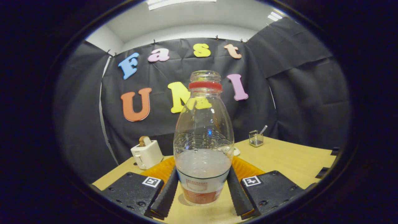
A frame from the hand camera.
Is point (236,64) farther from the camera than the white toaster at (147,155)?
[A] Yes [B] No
A
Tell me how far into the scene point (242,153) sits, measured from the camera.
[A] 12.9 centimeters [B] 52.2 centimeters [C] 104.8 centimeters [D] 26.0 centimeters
B
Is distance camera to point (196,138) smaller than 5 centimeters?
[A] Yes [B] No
B
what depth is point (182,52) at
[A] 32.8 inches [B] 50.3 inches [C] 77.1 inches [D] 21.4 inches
A
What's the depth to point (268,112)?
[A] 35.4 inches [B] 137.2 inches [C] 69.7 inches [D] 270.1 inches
A
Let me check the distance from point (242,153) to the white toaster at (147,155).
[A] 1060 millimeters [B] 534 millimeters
B
